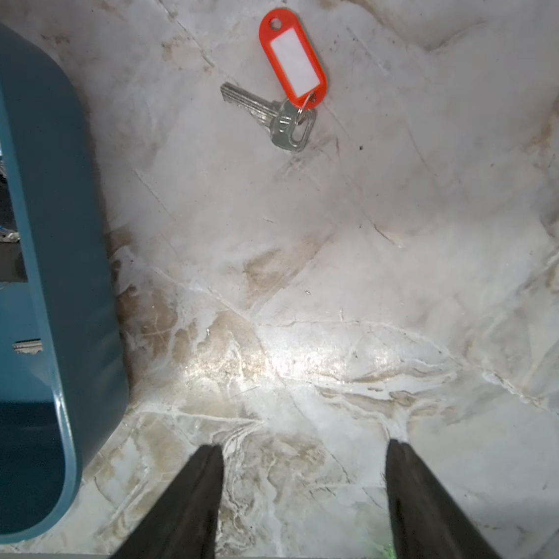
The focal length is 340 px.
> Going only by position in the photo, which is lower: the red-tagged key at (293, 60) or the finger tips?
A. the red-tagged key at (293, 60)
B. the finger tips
B
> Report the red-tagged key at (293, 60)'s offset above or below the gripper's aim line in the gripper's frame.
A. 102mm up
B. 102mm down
A
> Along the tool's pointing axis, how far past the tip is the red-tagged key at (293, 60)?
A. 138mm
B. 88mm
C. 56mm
A
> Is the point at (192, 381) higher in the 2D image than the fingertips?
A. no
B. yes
B
